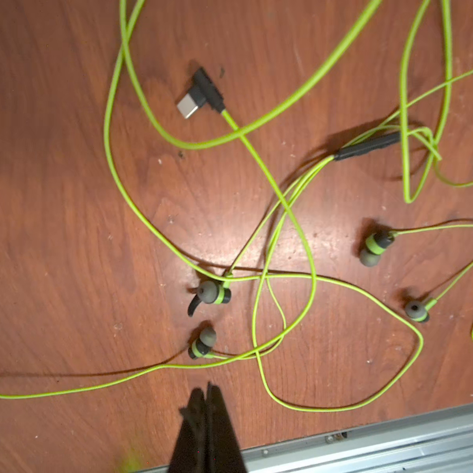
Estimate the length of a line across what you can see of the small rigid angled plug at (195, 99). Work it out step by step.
Physical size ≈ 2.0 cm
Edges: (179, 111), (215, 86)
Size in pixels = √((215 - 179)² + (111 - 86)²) = 44 px
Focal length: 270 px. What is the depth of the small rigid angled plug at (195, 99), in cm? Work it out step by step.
Depth = focal length · physical size / size in pixels = 270 · 2.0 / 44 = 12.3 cm
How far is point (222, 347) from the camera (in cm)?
20.3
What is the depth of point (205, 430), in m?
0.071
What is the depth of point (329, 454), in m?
0.261
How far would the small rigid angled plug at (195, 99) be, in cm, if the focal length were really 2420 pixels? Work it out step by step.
Depth = focal length · physical size / size in pixels = 2420 · 2.0 / 44 = 110.0 cm
